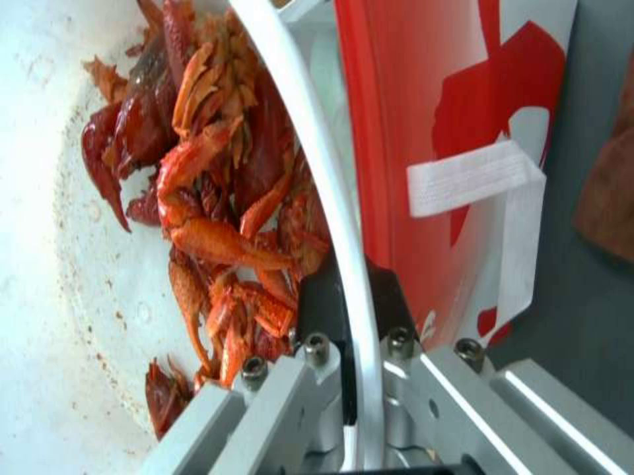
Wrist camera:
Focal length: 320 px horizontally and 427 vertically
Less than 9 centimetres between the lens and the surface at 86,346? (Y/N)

N

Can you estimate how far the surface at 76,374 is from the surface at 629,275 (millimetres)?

About 449 millimetres.

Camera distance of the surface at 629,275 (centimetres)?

Close to 29.1 centimetres.

